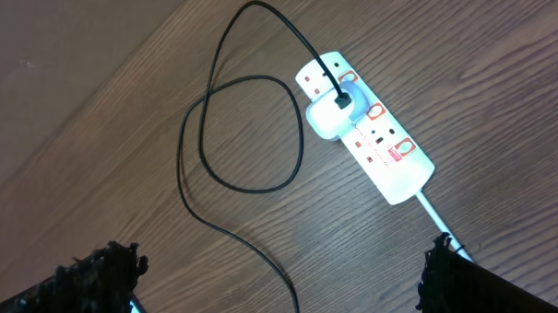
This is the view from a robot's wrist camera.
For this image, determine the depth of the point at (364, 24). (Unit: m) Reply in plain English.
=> Depth: 0.389m.
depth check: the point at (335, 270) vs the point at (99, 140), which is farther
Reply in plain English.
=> That would be the point at (99, 140).
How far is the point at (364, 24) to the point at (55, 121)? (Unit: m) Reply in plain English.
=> About 0.601m.
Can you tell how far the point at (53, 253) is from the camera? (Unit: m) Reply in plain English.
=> Estimated at 0.585m.
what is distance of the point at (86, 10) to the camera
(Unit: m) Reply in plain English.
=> I'd estimate 0.442m.
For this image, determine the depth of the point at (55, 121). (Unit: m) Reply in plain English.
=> Close to 0.592m.
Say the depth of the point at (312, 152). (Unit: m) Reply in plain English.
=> Roughly 0.404m.
